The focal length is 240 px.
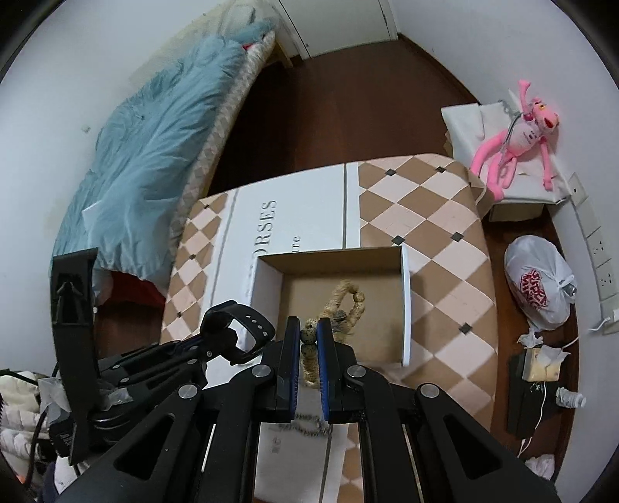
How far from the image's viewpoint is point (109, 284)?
52.4 centimetres

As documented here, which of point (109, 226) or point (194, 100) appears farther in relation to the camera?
point (194, 100)

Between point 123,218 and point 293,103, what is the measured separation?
136.7 centimetres

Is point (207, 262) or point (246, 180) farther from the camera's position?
point (246, 180)

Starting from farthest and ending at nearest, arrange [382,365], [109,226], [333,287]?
[109,226] → [333,287] → [382,365]

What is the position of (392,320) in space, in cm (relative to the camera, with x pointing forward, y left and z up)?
(27.0, -10.3, -7.0)

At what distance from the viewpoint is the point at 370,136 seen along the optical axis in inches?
38.79

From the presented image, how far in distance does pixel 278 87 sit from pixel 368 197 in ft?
5.840

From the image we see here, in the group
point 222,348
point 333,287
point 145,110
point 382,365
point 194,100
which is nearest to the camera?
point 222,348

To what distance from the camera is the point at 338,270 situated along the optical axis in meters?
0.308

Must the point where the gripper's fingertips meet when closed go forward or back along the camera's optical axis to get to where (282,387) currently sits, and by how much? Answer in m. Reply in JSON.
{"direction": "back", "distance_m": 0.056}

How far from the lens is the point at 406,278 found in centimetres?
21.5

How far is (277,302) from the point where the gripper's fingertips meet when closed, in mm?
206

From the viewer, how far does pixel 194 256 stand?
1.463 ft

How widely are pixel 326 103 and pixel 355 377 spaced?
151.1cm

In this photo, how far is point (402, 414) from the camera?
62 millimetres

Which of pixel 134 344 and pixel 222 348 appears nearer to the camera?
pixel 222 348

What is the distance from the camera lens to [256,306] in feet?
0.932

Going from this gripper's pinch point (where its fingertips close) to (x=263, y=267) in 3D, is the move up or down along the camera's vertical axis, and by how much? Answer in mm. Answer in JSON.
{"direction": "up", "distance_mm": 30}

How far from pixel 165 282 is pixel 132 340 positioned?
44.13 inches

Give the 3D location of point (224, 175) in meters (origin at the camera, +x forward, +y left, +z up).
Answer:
(1.262, 0.479, 0.509)

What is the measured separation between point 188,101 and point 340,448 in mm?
974

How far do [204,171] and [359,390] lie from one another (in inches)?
28.09

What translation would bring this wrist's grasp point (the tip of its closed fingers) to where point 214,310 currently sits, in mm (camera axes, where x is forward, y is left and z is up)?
(56, 78, -3)

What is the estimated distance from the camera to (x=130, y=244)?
0.415 metres

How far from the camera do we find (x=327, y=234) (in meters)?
0.349

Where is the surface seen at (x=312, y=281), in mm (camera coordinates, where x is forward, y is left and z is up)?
(328, -7, -25)
